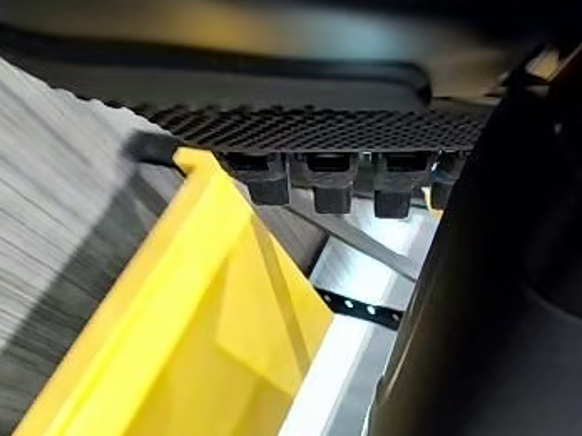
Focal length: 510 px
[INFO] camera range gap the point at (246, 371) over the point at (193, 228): 14.8 centimetres.
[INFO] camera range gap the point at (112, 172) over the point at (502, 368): 75.1 centimetres.
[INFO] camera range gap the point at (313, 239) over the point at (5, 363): 28.0 centimetres.
